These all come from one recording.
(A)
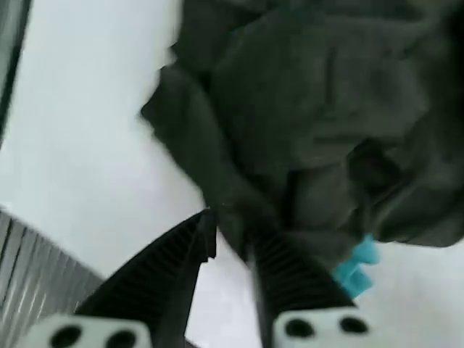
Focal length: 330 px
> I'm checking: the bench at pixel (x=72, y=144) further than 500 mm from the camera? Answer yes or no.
no
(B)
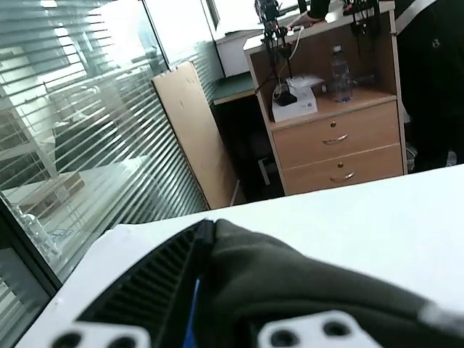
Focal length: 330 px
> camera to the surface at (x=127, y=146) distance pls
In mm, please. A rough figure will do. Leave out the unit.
1020
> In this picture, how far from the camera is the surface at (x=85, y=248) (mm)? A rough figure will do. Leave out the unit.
784
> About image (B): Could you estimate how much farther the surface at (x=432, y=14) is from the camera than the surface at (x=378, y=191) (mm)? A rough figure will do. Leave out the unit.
642
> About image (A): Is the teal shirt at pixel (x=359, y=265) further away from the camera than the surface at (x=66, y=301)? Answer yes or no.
no
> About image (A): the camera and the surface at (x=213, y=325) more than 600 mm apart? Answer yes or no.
no
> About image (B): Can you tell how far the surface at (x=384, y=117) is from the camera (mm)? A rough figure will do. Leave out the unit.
1342
